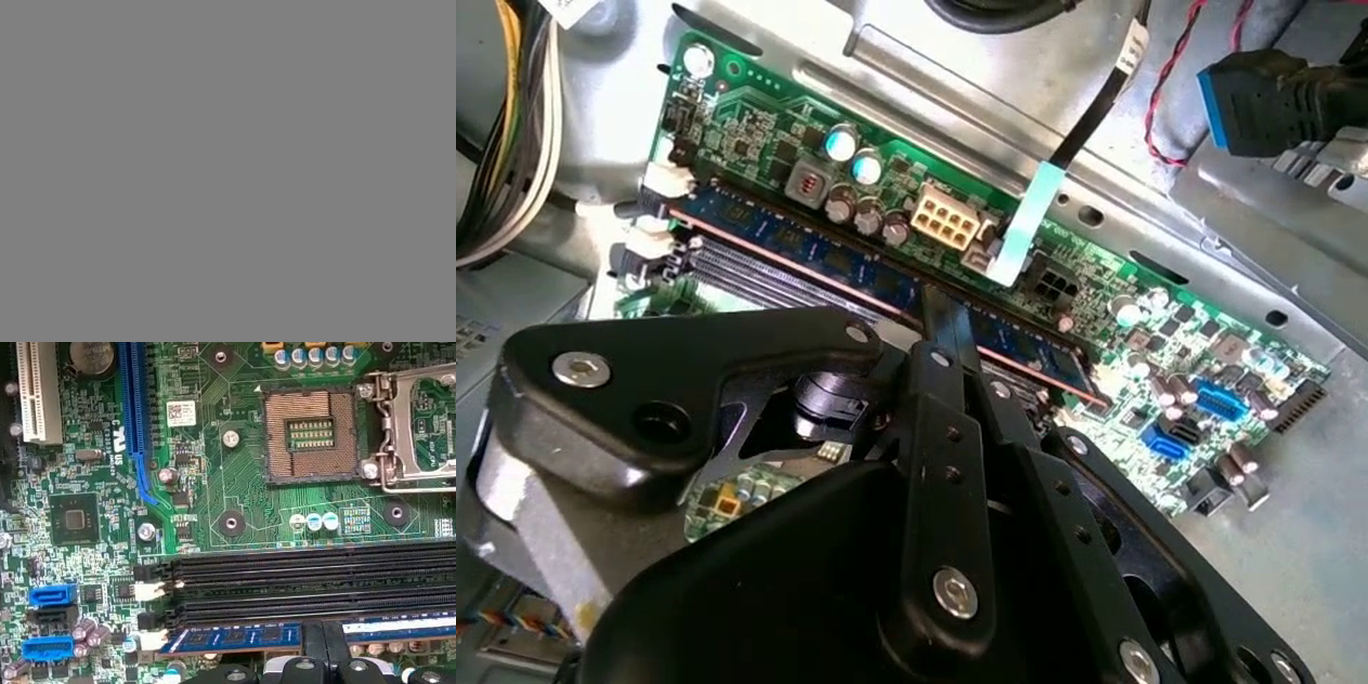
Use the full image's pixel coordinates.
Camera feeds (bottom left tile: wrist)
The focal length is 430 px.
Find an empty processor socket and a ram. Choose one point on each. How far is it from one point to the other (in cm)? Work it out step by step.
Empty processor socket: pixel (310, 434), depth ≈ 19.2 cm
Ram: pixel (233, 637), depth ≈ 17.7 cm
Offset in the image plane ≈ 9.2 cm
Depth offset = 19.2 − 17.7 = 1.5 cm
Total distance = √(offset in the image plane² + depth offset²) = √(9.2² + 1.5²) = 9.3 cm
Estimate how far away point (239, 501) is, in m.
0.195
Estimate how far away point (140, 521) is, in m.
0.195
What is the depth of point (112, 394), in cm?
19.3
